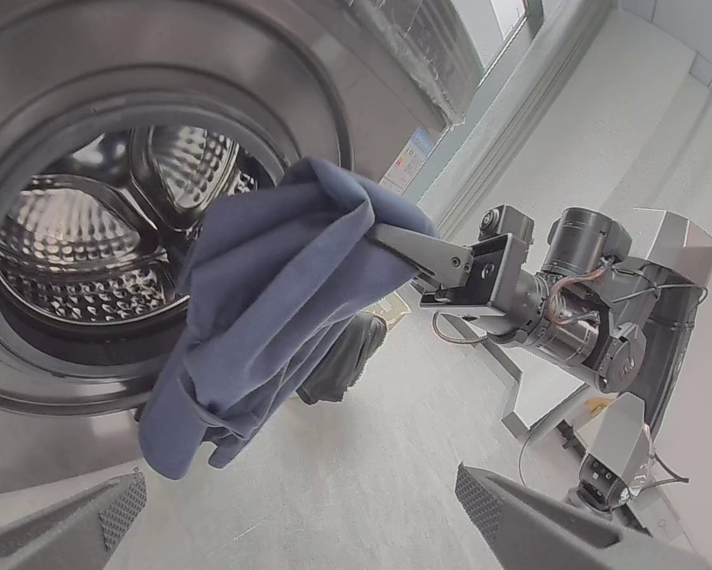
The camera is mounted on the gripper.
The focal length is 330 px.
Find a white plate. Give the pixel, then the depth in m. Can't see any white plate.
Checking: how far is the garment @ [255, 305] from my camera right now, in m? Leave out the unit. 0.195
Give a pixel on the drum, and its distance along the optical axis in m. [93, 243], 0.467 m
